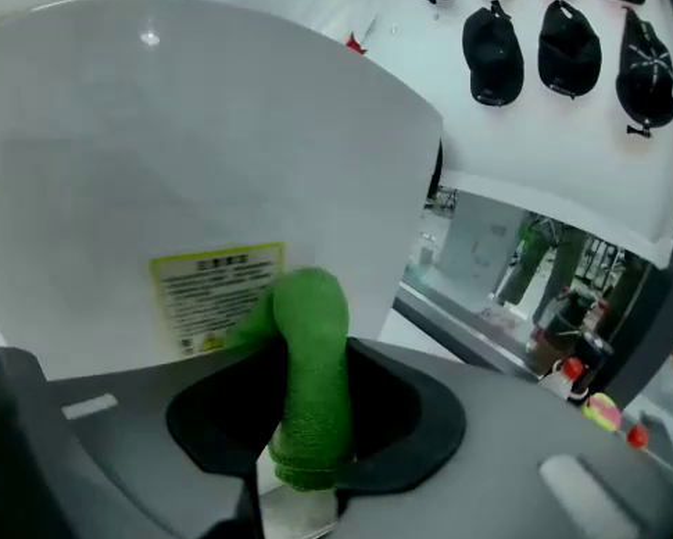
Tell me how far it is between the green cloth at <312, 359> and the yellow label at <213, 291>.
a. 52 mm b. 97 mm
a
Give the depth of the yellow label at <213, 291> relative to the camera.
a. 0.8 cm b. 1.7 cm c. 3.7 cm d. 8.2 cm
d
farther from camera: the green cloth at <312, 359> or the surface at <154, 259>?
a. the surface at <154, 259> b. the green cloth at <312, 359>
b
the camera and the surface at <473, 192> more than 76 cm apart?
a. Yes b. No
b
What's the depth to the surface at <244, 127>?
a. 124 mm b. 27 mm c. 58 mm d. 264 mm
c
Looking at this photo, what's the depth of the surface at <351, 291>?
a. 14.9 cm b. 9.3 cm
a
